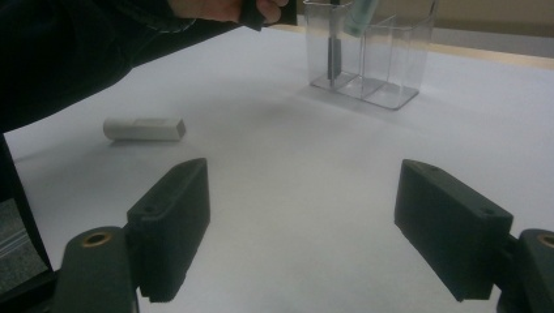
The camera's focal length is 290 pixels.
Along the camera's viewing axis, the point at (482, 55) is 438 millimeters out.
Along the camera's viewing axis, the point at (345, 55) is 314 millimeters out.
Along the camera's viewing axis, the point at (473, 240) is 68 millimeters out.
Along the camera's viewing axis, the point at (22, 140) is 355 millimeters out.
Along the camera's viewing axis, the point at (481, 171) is 226 millimeters out.
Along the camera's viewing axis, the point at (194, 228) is 84 millimeters out.
